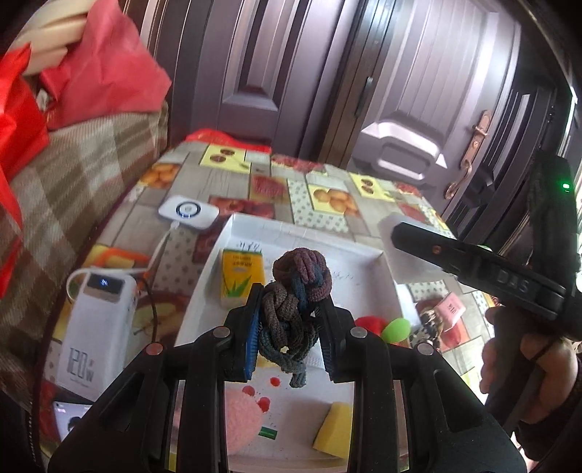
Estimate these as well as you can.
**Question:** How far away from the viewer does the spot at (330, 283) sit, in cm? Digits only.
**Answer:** 10.7

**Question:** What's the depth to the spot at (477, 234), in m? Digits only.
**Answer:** 1.400

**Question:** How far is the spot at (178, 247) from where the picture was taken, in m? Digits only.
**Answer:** 0.299

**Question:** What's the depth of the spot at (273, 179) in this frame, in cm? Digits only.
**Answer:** 49.6

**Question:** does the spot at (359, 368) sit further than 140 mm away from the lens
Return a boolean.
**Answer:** False

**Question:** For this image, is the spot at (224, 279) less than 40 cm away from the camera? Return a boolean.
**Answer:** True

